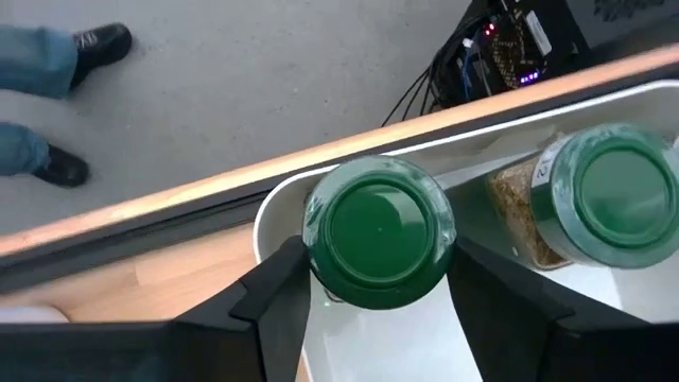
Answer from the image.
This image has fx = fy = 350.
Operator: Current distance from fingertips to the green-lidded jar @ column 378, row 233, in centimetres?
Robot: 1.7 centimetres.
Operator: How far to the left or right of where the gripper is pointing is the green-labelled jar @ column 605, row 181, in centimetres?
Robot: Right: 6.8 centimetres.
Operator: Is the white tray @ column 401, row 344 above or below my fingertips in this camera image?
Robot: Below.
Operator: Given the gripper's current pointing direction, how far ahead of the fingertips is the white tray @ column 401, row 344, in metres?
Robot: 0.061 metres.
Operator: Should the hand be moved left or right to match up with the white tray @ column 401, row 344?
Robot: Right.
